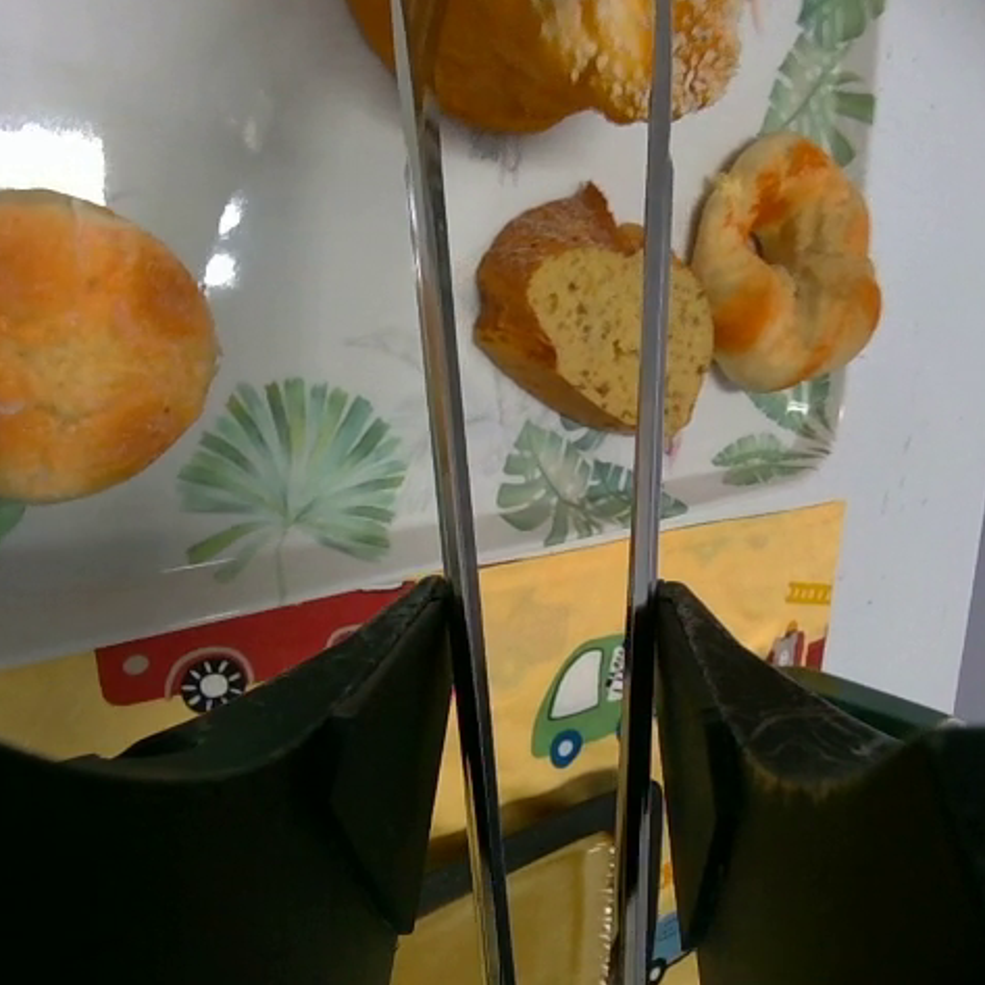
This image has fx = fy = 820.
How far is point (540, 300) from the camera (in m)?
0.269
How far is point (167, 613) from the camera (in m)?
0.230
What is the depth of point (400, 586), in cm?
28.6
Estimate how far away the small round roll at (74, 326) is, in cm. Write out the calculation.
Real size ≈ 6.5 cm
Edge pixels: (74, 198), (74, 498)
Apparent size = 498 − 198 = 300 px
Depth = focal length × real size / apparent size = 820 × 6.5 / 300 = 17.8 cm
